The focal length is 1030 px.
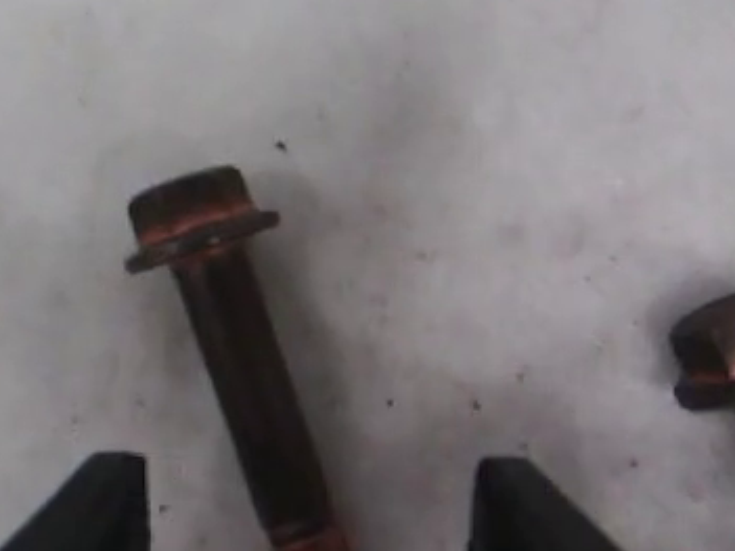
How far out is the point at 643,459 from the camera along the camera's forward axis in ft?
0.47

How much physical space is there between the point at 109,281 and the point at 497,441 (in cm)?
5.7

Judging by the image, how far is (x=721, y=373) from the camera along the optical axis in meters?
0.13

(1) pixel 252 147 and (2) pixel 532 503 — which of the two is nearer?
(2) pixel 532 503

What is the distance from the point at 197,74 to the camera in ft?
0.47

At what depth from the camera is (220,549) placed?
0.14 meters

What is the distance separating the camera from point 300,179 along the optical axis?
14.3 centimetres

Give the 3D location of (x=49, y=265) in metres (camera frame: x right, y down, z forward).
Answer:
(-0.044, -0.001, 0.141)

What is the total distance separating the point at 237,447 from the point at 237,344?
0.01 metres

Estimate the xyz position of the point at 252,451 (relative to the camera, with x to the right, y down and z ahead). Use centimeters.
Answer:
(-1.5, 2.2, 13.2)

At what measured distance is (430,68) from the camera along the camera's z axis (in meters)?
0.14

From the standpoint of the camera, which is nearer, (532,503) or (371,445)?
(532,503)

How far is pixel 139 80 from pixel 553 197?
60 millimetres

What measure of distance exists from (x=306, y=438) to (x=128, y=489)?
1.39 inches

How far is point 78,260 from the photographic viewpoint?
0.464 feet

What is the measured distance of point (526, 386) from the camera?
0.469 feet

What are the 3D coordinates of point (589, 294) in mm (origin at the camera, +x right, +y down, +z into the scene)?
(30, 2, 144)

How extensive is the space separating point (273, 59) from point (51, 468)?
0.06 m

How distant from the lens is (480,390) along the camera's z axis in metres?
0.14

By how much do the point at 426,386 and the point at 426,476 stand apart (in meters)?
0.01

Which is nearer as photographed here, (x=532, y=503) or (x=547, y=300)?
(x=532, y=503)
